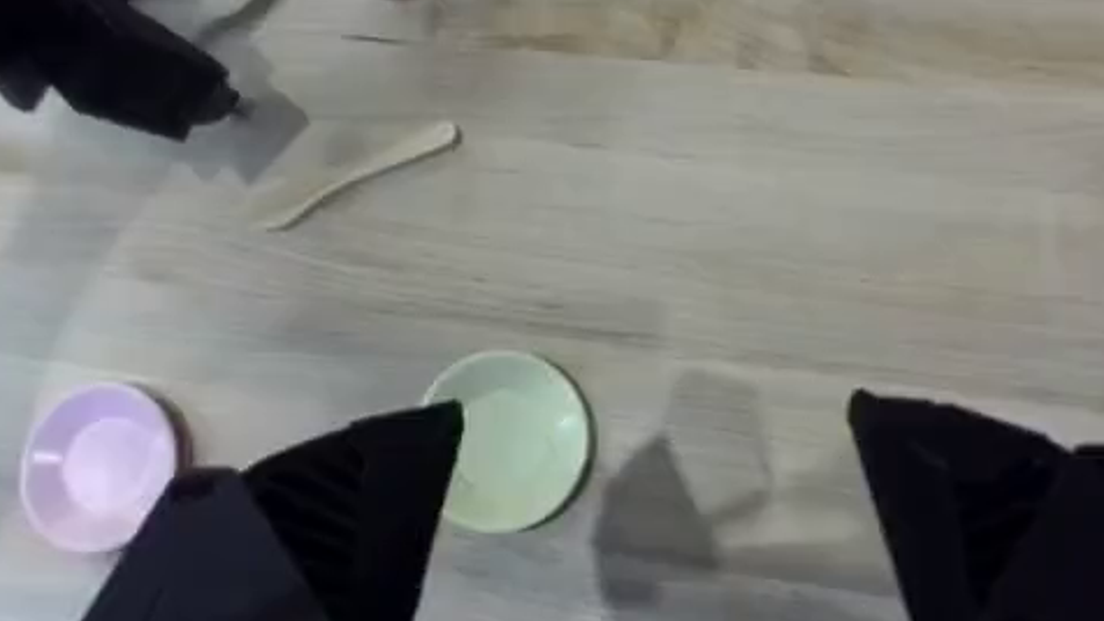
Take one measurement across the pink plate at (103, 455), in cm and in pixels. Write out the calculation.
Physical size ≈ 8.2 cm
Edge pixels: (42, 537), (146, 392)
Apparent size = √((146 − 42)² + (537 − 392)²) = 178 px
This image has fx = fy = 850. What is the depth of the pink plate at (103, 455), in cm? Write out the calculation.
Distance = focal length × physical size / apparent size = 850 × 8.2 / 178 = 39.2 cm
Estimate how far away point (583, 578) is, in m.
0.366
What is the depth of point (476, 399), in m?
0.379
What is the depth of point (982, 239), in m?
0.365
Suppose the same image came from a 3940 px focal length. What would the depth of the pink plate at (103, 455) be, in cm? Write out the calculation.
Distance = focal length × physical size / apparent size = 3940 × 8.2 / 178 = 181.5 cm
